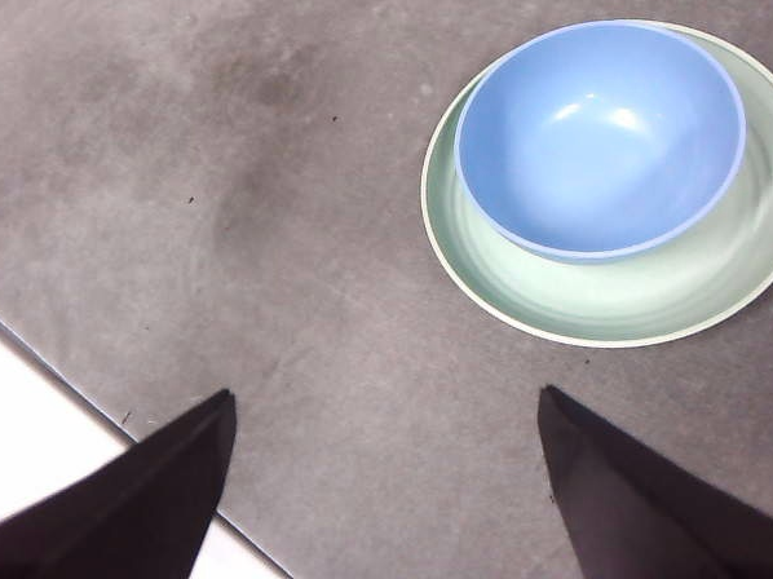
How far past the fingertips, in the pointing direction, is the green plate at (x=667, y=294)? Round it.

18 centimetres

What is the fingertip distance to the blue bowl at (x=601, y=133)? Round it.

29 centimetres

You're trying to reach the green plate. Move left or right?

Right

